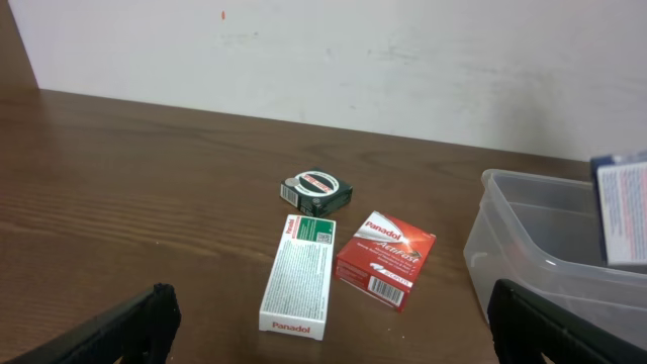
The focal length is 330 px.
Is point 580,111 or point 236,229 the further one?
point 580,111

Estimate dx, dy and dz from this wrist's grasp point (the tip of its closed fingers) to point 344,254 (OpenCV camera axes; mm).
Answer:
(17, 31, 205)

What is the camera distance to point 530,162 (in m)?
0.588

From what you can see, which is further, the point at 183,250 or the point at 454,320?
the point at 183,250

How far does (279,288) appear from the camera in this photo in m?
0.262

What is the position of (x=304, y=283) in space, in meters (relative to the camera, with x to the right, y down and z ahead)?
(-0.018, 0.083, 0.270)

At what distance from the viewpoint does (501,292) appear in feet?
0.294

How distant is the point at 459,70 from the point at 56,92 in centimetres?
71.9

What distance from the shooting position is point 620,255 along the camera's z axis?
273 millimetres

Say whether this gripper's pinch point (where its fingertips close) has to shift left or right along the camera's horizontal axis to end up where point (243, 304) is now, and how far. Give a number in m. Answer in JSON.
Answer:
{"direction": "left", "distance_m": 0.068}

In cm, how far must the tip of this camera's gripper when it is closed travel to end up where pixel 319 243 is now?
21.7

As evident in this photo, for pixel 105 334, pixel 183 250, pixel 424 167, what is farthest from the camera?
pixel 424 167

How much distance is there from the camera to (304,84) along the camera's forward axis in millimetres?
567

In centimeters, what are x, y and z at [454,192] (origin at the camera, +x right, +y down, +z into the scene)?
(18.3, 1.3, 46.9)

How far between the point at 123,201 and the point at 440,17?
0.506m

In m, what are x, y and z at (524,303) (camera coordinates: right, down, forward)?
(0.048, 0.029, 0.079)

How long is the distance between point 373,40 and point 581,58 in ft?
1.102

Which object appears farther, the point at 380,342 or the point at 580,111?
the point at 580,111

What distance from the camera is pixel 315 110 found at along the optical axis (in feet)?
1.943

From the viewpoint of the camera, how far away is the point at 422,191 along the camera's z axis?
0.458 metres

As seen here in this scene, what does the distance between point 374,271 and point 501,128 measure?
17.65 inches

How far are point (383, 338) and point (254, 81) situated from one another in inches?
18.23

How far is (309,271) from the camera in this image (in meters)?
0.281

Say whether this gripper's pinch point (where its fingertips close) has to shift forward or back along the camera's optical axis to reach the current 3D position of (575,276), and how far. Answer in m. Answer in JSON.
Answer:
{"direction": "forward", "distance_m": 0.119}

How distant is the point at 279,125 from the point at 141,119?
230mm

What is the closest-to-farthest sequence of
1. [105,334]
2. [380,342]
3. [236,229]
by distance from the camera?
[105,334] < [380,342] < [236,229]

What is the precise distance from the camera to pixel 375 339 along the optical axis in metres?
0.262
